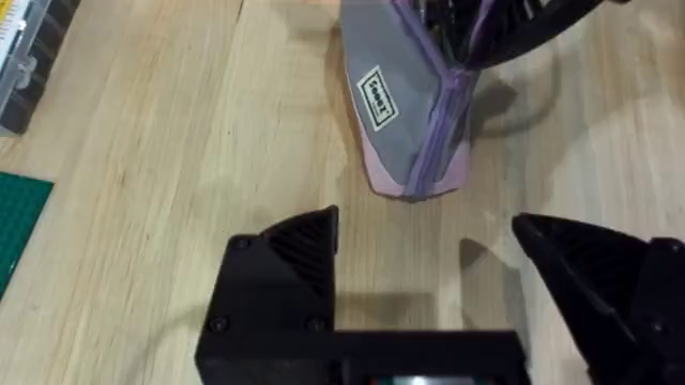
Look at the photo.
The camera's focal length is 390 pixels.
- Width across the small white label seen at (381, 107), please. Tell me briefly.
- Around 1.8 centimeters across.
